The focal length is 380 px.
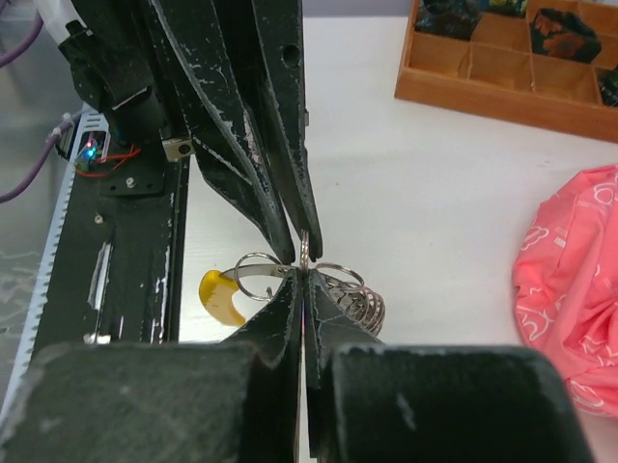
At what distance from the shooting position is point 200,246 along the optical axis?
40.1 centimetres

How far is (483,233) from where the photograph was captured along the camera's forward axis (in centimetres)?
42.4

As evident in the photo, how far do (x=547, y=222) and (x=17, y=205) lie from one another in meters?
0.568

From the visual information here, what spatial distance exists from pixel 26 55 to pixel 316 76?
16.64 inches

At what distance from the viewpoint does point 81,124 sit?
1.568ft

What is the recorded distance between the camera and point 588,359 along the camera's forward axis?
30.6cm

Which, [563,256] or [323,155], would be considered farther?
[323,155]

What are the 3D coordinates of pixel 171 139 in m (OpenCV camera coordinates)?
(-0.071, -0.048, 0.193)

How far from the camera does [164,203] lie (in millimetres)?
423

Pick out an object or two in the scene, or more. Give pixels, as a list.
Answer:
- keyring (359, 297)
- yellow-headed key (222, 296)

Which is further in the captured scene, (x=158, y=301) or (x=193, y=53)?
(x=158, y=301)

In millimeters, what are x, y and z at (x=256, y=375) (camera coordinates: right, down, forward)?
(-5, 14, 36)

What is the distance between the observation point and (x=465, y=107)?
51.5cm

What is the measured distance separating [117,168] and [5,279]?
0.158 m

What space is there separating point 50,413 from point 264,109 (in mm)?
157

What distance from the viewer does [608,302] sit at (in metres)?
0.366

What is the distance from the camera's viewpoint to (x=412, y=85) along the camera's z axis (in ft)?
1.657

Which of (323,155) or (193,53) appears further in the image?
(323,155)
